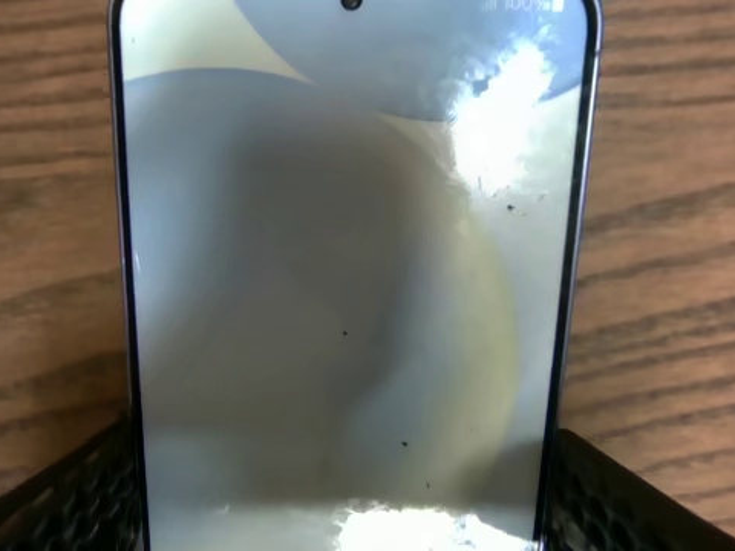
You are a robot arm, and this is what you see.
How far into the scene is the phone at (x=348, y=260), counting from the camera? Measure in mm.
83 mm.
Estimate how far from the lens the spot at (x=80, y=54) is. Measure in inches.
3.3 in.
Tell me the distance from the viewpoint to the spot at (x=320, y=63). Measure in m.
0.077 m.
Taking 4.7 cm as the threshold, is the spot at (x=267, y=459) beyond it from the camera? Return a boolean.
True
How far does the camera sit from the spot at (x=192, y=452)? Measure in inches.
3.4 in.
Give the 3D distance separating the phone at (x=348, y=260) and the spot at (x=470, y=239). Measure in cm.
2.1 cm.
